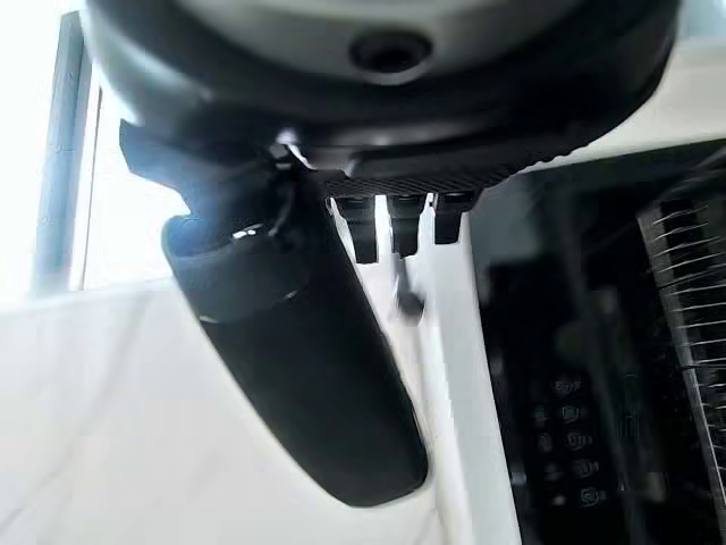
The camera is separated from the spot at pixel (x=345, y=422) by 7.9 centimetres.
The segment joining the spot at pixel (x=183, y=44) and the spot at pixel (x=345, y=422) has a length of 7.4 centimetres.
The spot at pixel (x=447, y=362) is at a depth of 22.8 centimetres.
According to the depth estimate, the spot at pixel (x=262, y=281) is 6.0 centimetres from the camera.
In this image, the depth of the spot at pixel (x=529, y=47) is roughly 4.4 centimetres.
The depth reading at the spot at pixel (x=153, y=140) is 5.3 centimetres.
